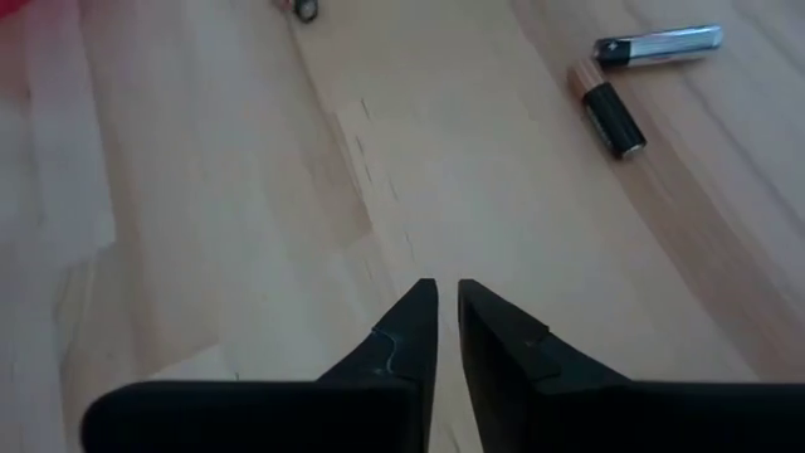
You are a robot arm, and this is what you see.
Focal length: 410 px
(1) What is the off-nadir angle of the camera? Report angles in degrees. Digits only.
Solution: 20
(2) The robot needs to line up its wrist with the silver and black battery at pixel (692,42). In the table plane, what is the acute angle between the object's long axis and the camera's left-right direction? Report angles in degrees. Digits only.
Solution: 1
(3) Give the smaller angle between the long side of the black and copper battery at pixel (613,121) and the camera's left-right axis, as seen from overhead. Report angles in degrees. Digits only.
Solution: 70
